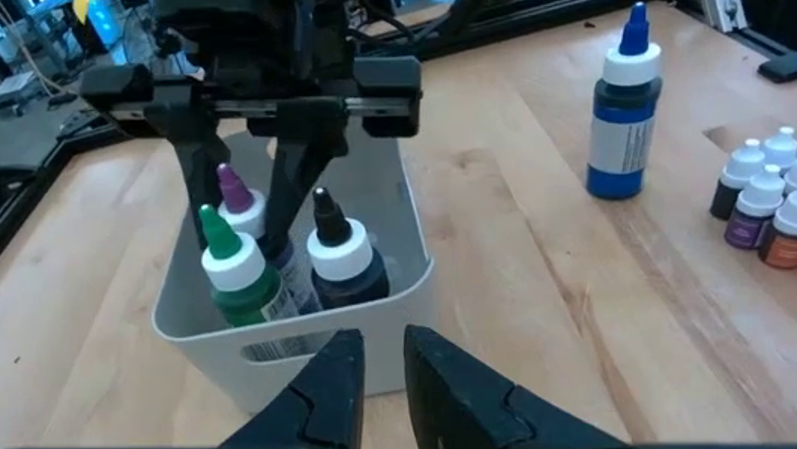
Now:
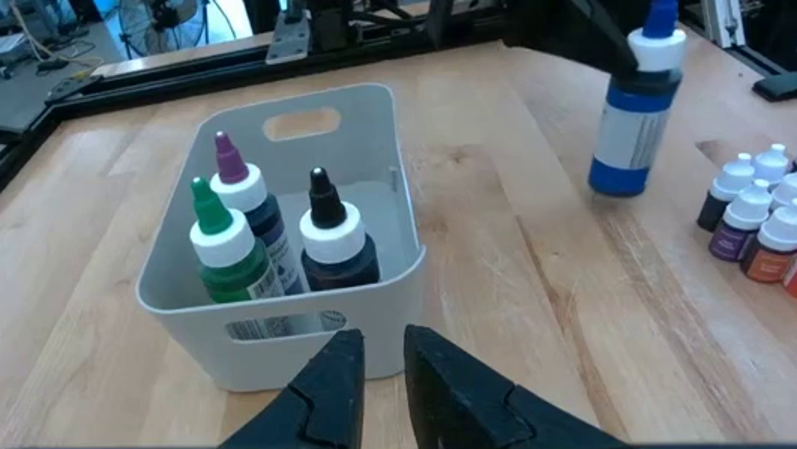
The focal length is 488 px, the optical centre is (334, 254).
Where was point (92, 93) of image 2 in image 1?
[100, 126]
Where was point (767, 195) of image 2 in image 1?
[780, 181]
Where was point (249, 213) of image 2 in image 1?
[259, 240]
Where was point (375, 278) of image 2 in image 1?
[386, 292]
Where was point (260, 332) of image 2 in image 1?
[277, 353]
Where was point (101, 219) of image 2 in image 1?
[116, 249]
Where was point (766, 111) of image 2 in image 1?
[773, 93]
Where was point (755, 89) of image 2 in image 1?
[761, 71]
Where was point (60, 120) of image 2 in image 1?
[72, 154]
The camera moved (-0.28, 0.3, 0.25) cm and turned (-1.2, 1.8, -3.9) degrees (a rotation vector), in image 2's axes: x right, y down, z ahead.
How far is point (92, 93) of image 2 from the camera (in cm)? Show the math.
Match in image 1: (100, 126)
Lens distortion: small
With the camera's turn undone = (100, 126) rotated by (1.2, -1.8, 3.9) degrees = (89, 96)
Shift in x = 89 − 92 = -3 px, too small to triangulate
Depth by eye ≈ 61.2 cm
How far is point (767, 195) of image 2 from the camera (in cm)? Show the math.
Match in image 1: (780, 181)
Lens distortion: small
With the camera's turn undone = (780, 181) rotated by (1.2, -1.8, 3.9) degrees = (758, 202)
Shift in x = 758 − 767 = -9 px, too small to triangulate
Depth by eye ≈ 24.9 cm
